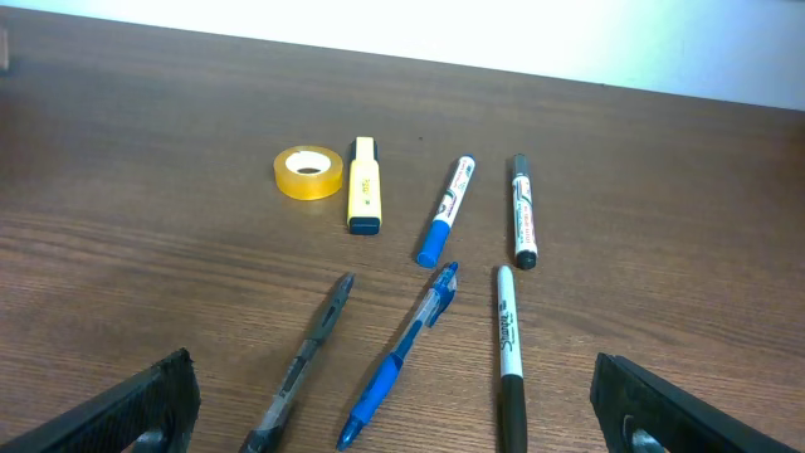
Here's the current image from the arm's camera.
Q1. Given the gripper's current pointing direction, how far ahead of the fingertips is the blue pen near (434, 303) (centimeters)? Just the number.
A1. 15

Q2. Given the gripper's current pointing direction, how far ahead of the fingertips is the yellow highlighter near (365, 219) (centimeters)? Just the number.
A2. 21

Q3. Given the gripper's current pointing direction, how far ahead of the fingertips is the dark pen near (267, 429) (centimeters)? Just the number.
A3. 7

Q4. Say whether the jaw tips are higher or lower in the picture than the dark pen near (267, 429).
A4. higher

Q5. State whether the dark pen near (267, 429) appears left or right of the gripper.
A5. left

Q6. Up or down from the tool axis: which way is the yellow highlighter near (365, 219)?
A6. down

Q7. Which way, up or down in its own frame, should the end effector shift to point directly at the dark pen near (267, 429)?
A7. down

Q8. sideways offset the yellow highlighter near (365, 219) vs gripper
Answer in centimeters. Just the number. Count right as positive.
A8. -3

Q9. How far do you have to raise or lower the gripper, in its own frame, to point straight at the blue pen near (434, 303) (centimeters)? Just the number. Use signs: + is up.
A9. -9

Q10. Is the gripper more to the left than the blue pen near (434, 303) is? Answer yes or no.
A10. yes

